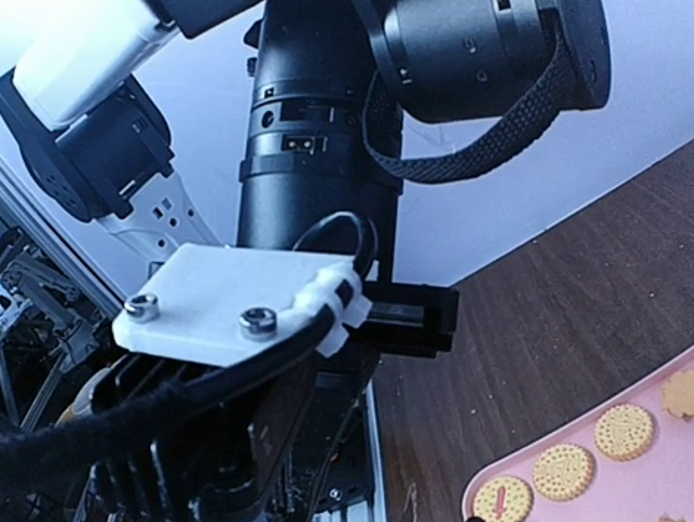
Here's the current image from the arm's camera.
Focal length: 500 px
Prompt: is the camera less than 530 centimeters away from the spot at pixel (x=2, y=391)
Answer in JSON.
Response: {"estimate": true}

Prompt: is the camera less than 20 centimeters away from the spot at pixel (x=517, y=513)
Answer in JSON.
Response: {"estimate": false}

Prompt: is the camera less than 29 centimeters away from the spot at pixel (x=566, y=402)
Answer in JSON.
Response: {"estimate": false}

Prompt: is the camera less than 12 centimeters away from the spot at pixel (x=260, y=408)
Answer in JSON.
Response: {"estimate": true}

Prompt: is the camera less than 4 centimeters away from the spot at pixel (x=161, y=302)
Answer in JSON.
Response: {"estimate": false}

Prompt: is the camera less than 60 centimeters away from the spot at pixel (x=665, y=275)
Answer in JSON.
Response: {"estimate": true}

